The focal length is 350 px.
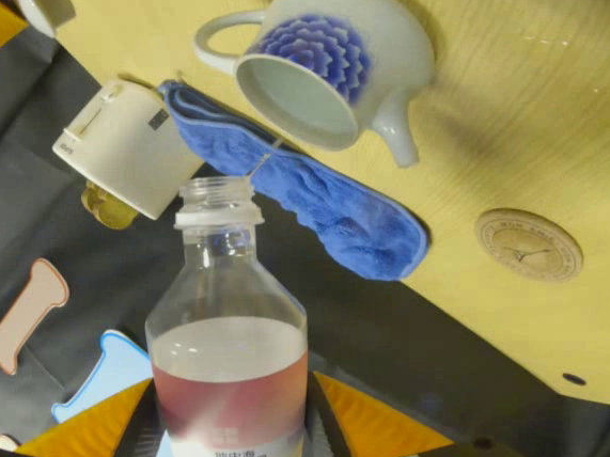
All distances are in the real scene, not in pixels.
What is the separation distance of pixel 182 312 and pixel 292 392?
48 mm

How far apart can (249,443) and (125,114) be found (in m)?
0.493

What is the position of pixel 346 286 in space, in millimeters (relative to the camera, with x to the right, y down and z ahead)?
(77, 116, 598)

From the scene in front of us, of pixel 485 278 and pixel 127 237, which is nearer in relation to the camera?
pixel 485 278

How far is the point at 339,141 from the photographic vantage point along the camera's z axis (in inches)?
6.48

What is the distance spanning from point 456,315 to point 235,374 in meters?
0.576

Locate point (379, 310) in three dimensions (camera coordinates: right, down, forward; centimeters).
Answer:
(13.8, 16.1, 58.5)

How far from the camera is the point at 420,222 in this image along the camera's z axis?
0.348 meters

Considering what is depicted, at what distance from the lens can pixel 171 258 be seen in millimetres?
588

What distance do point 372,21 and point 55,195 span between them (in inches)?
30.90

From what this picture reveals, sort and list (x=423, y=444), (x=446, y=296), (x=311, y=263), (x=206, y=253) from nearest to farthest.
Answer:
(x=423, y=444)
(x=206, y=253)
(x=446, y=296)
(x=311, y=263)

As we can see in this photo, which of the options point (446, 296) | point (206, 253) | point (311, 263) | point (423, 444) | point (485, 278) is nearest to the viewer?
point (423, 444)

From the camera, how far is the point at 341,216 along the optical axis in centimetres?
42.5

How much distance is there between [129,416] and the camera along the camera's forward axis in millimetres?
82

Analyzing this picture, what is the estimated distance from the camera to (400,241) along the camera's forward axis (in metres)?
0.381

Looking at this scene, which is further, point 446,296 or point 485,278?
point 446,296

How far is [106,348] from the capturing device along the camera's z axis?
20.83 inches

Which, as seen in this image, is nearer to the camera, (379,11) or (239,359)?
(239,359)

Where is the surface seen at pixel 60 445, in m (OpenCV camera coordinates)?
(-0.062, 0.070, 0.057)

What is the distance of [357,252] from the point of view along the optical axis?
0.443m

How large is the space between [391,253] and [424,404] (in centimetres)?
37.5

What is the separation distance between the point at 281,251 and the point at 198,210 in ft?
1.685

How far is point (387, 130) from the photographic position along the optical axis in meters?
0.139
